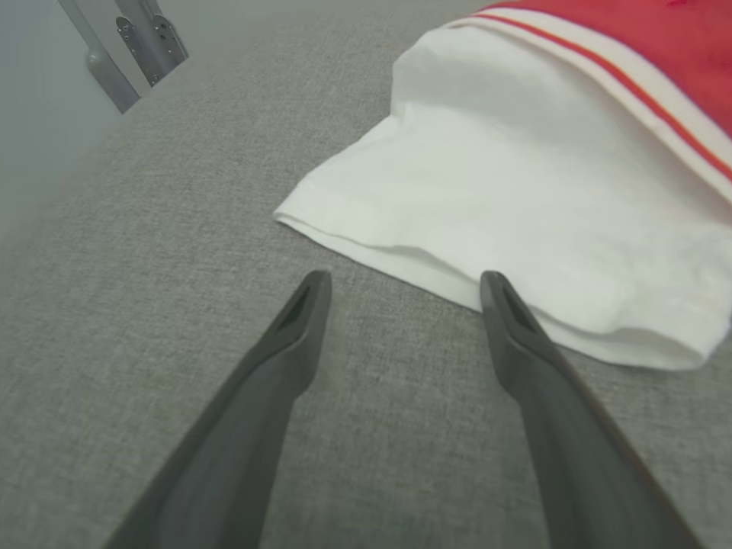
The picture puts the spot at (x=8, y=64) at a depth of 18in.
The nearer to the camera, of the spot at (x=425, y=439) and the white sleeve @ (x=516, y=198), is the spot at (x=425, y=439).
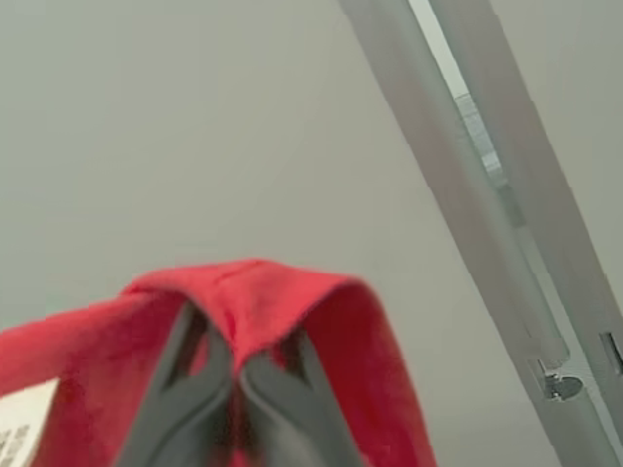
The picture puts the spot at (x=565, y=257) at a depth of 18in.
The nearer to the camera, of the spot at (x=374, y=113) and the spot at (x=516, y=443), is the spot at (x=374, y=113).
